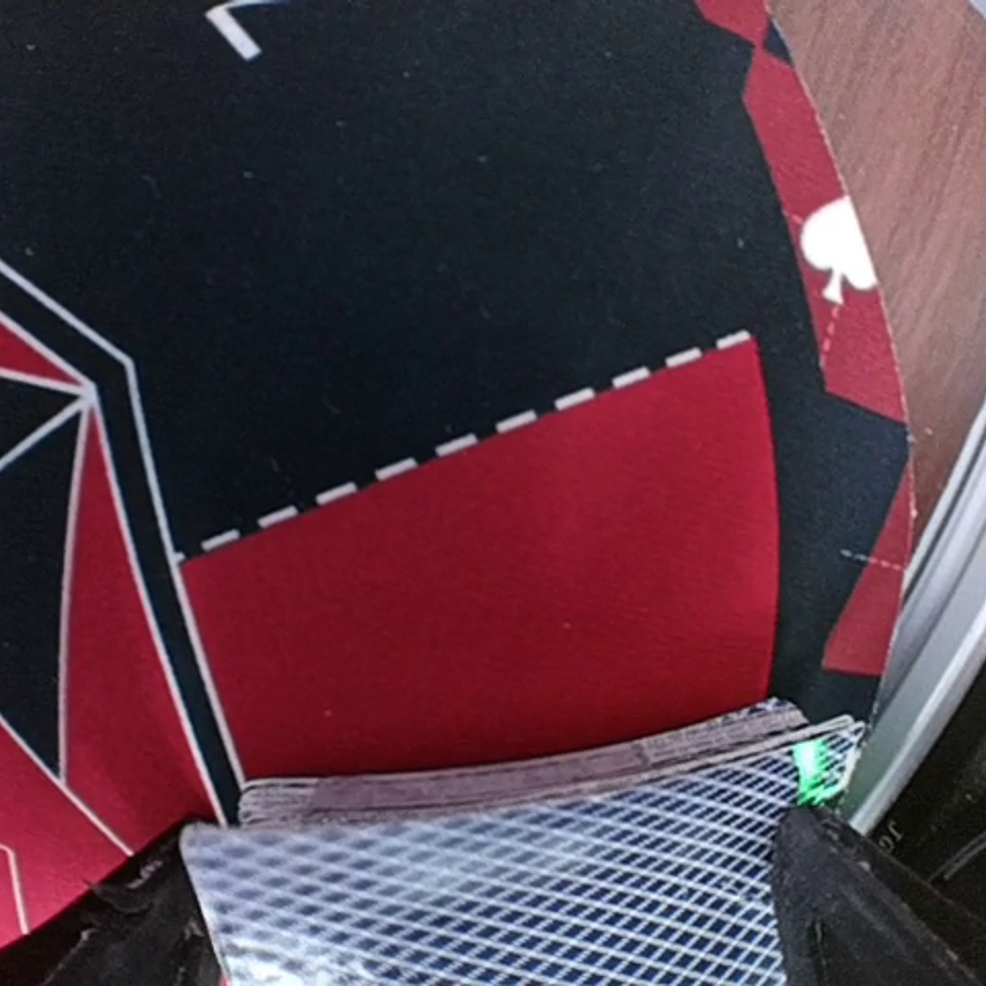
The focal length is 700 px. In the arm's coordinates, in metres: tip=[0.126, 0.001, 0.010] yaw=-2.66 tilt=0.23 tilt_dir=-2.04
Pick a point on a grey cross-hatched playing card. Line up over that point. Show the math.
Grey cross-hatched playing card: at (611, 863)
Spot straight below the gripper: (496, 863)
Error right in the image: about 0.015 m
Error up in the image: about 0.001 m
Image right, in the arm's axes = (cos(yaw), sin(yaw)) = (cos(-2.66), sin(-2.66)) = (-0.886, -0.463)
Image up, in the arm's axes = (-sin(yaw), cos(yaw)) = (0.463, -0.886)
Move = error right * image right + error up * image up = 0.015 * (-0.886, -0.463) + 0.001 * (0.463, -0.886) = (-0.013, -0.008) m
Target = tip + move = (0.126, 0.001) + (-0.013, -0.008) = (0.113, -0.007) m
Distance to move = sqrt((-0.013)^2 + (-0.008)^2) = 0.015 m
Lined up to begin with (within 0.02 m)? 0.015 < 0.02, so yes
